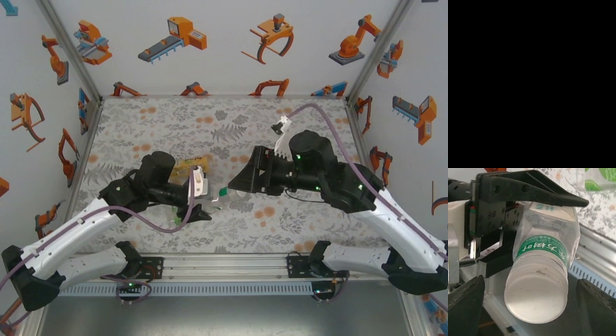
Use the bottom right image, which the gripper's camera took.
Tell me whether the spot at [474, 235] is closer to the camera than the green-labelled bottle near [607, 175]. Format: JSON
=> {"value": true}
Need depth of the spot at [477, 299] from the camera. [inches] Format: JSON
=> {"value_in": 5.1}
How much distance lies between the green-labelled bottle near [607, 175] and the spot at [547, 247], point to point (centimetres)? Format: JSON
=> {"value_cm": 30.0}
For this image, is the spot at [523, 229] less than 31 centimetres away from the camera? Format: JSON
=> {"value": true}
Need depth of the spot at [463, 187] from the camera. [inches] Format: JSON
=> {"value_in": 9.7}
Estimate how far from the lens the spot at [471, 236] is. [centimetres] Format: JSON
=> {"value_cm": 21.8}
